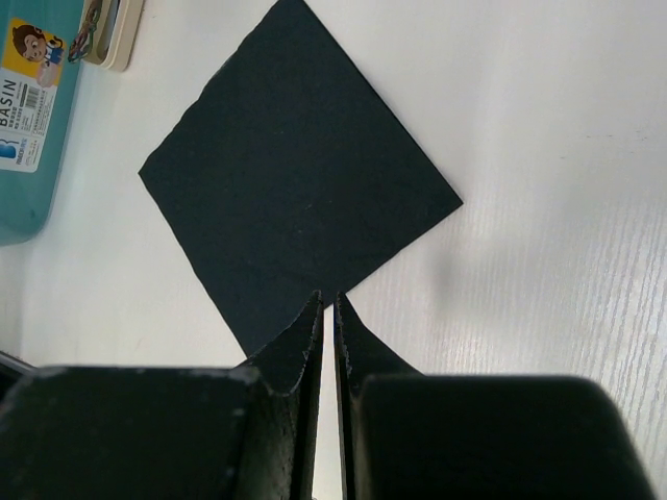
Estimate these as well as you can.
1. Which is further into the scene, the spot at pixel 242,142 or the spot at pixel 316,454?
The spot at pixel 242,142
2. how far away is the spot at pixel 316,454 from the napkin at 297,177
23.7 cm
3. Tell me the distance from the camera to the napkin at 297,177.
29.2 cm
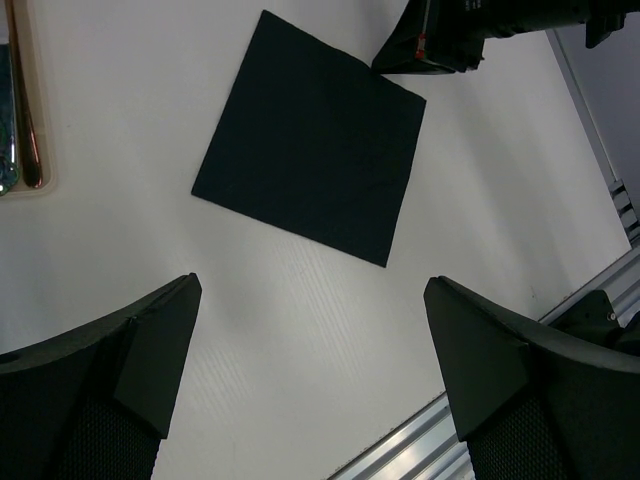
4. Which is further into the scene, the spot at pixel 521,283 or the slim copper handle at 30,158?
The spot at pixel 521,283
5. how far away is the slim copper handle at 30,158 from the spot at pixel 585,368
34.8 cm
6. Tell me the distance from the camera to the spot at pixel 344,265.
37.8 cm
